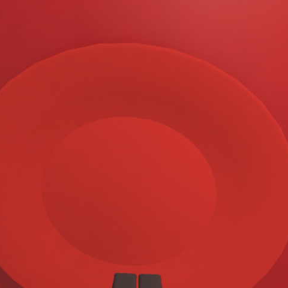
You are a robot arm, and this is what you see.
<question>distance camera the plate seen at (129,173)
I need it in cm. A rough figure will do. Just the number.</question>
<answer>24</answer>
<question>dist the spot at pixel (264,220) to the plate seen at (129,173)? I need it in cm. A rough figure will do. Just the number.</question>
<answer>11</answer>
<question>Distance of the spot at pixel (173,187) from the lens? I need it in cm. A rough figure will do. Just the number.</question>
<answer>24</answer>
